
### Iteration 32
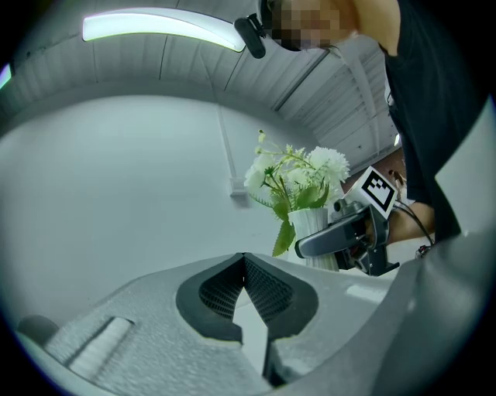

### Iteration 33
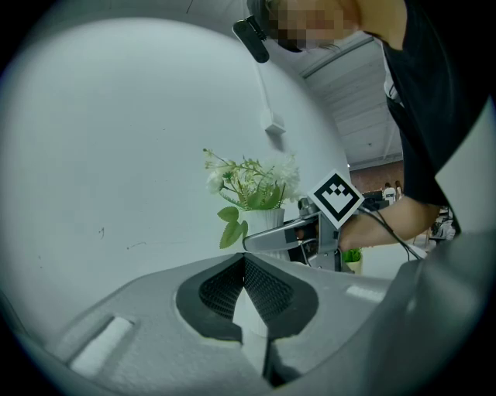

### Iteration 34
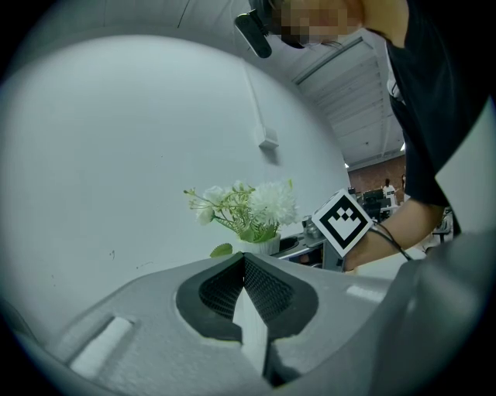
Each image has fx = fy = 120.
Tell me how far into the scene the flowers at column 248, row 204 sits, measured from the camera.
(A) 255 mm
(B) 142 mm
B
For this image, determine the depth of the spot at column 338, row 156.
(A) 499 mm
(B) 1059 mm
B
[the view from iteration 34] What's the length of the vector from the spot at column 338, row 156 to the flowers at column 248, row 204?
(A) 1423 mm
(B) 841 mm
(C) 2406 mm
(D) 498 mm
A
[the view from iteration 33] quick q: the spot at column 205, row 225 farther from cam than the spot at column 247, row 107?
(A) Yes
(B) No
B
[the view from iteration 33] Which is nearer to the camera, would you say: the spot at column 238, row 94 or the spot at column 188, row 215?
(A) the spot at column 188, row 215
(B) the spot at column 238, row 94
A
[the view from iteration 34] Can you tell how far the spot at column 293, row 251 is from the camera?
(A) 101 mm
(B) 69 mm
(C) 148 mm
C
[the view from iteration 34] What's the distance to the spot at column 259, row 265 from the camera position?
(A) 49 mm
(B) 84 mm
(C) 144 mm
B
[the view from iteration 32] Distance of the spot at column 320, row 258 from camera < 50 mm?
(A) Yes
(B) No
B
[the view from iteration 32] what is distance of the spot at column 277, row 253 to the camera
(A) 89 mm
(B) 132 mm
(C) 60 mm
B
